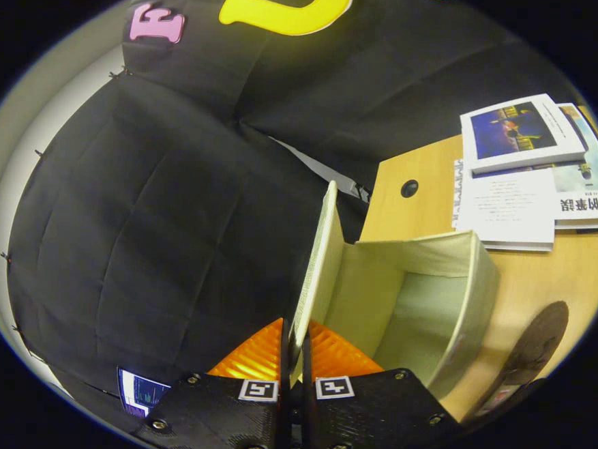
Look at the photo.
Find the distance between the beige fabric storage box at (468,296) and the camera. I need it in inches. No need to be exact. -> That's 6 in.
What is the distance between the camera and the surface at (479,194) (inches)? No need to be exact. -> 10 in or so.
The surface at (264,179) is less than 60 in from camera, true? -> yes
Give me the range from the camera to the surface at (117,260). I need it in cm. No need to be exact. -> Around 58 cm.
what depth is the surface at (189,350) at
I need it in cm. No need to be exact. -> The camera is 65 cm from the surface at (189,350).
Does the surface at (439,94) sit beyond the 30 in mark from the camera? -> no
